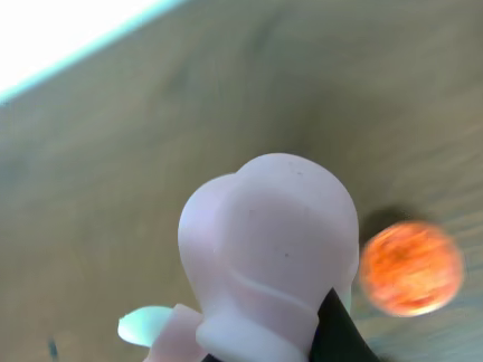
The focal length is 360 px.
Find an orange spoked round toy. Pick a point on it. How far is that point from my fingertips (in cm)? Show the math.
Where the fingertips would meet: at (283, 289), depth: about 9.5 cm
Orange spoked round toy: at (410, 263), depth: about 20.9 cm
Ahead = object depth - fingertip depth = 20.9 - 9.5 = 11.4 cm
Right of the fingertips: about 7.2 cm
Down from the fingertips: about 2.5 cm
Distance = sqrt(ahead^2 + right^2 + down^2) = sqrt(11.4^2 + 7.2^2 + 2.5^2) = 13.7 cm
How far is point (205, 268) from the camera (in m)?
0.084
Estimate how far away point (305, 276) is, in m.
0.084
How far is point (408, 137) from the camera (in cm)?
25.6
